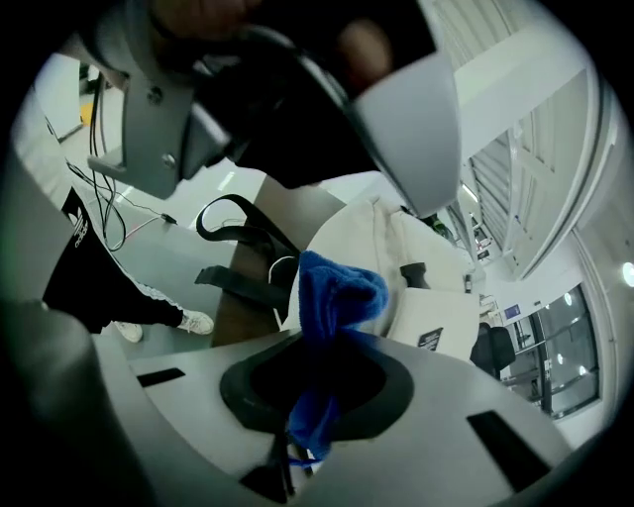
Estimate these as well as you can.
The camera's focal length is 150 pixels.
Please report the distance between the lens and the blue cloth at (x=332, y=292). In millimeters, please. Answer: 98 millimeters
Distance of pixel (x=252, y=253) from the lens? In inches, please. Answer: 8.0 inches
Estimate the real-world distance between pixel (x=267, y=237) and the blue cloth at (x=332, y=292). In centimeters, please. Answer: 14.5 centimeters
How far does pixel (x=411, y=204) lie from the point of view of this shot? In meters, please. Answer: 0.068 meters
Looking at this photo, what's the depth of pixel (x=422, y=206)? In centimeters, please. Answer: 6.8 centimeters
